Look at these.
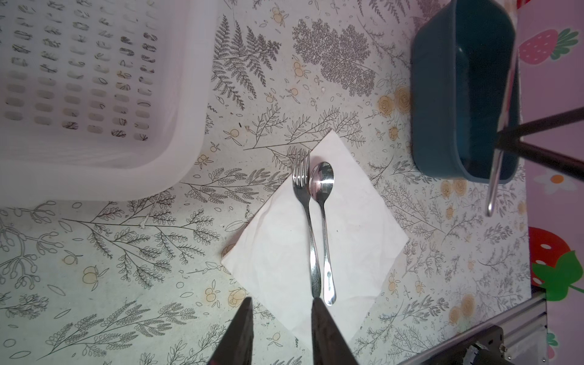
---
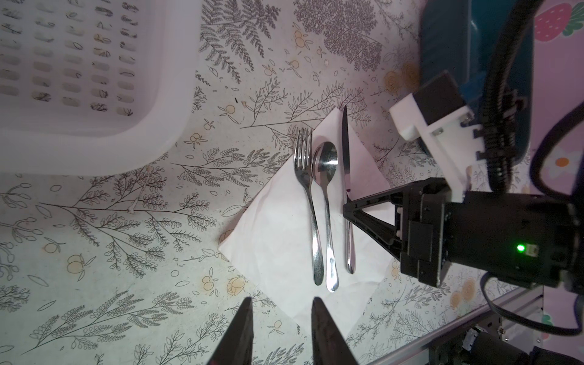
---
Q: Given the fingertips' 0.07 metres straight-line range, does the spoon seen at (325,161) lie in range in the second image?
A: No.
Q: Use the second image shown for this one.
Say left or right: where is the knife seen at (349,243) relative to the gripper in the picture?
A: right
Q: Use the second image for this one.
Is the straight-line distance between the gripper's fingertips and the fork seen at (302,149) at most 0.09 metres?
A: No.
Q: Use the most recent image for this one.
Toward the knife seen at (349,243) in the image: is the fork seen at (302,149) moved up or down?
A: down
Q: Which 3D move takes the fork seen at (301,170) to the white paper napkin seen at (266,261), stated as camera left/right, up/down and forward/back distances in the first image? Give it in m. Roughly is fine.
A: 0.04 to the left, 0.09 down and 0.03 back
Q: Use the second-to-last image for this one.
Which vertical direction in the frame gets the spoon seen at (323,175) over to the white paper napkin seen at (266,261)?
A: down
